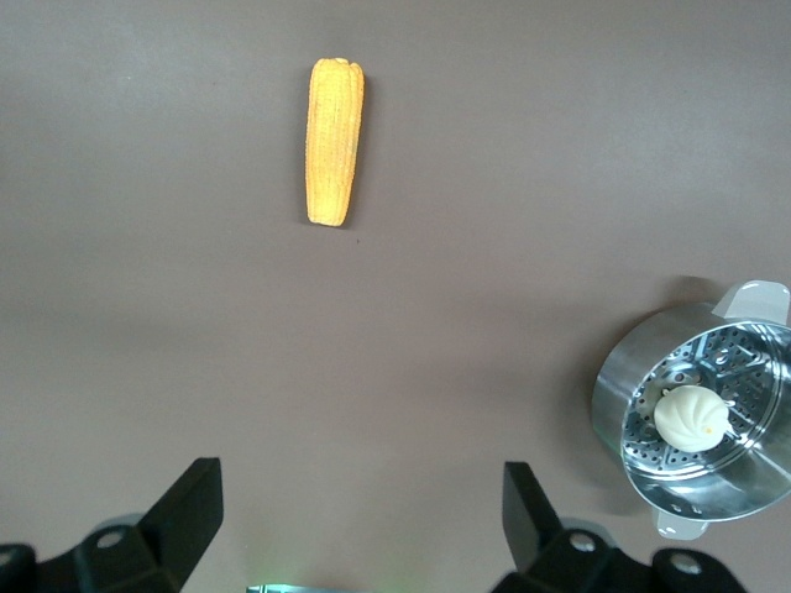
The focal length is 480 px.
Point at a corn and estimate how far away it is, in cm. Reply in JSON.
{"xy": [336, 79], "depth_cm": 43.5}
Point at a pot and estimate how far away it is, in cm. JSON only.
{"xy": [729, 346], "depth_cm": 56.3}
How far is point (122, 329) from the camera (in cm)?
53.3
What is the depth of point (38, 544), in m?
0.60
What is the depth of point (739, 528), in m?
0.64
